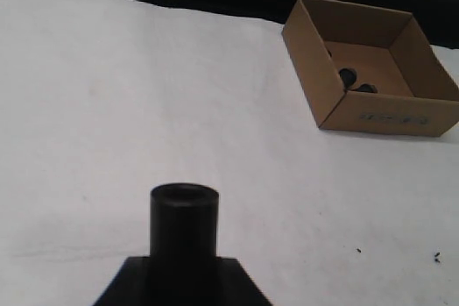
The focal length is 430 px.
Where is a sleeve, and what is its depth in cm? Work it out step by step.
Location: (184, 236)
Opposite edges: (150, 255), (215, 255)
Size in the image = 215 − 150 = 65 px
Physical size ≈ 1.7 cm
Depth = focal length × physical size / size in the image = 430 × 1.7 / 65 = 11.2 cm
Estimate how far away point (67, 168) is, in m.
0.33
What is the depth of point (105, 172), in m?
0.33
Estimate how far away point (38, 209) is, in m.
0.30
